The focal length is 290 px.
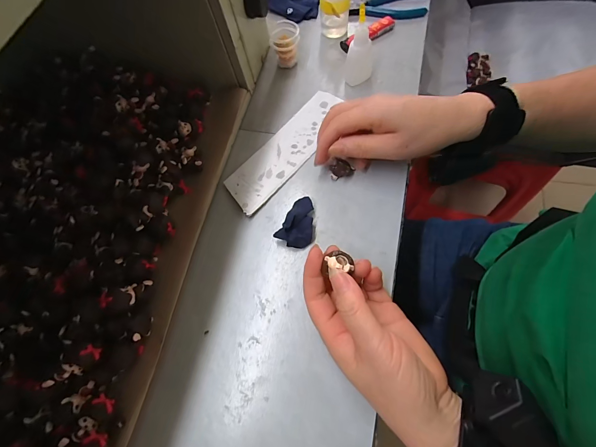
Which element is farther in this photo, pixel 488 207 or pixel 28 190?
pixel 488 207

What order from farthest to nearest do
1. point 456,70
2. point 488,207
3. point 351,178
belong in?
point 488,207
point 456,70
point 351,178

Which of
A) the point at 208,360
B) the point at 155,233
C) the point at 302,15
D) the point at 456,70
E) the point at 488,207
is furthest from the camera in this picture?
the point at 488,207

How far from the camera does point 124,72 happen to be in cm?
35.0

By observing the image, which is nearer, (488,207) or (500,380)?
(500,380)

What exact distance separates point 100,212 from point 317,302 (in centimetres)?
23.1

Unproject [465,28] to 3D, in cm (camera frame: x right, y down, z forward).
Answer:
(37.7, -43.9, 65.7)

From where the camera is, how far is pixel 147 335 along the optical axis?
261mm

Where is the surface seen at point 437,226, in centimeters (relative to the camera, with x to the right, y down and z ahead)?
(21.5, 0.4, 44.6)

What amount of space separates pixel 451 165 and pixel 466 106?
0.061 meters

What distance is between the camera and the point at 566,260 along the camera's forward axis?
23.7 centimetres

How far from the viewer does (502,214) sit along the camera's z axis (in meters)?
0.787

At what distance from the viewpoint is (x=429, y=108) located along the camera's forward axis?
25.8cm

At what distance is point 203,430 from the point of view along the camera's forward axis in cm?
24.1

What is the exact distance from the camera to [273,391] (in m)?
0.248

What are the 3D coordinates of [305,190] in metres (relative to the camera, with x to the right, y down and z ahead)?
(0.008, -0.037, 0.325)

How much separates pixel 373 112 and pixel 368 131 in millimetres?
18

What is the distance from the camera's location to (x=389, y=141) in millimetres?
271

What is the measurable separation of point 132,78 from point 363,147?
28.9 cm

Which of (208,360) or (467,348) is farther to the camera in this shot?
(467,348)

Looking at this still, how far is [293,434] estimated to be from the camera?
0.236m

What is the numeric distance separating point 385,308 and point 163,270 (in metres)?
0.212

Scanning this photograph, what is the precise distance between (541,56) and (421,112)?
0.614 metres
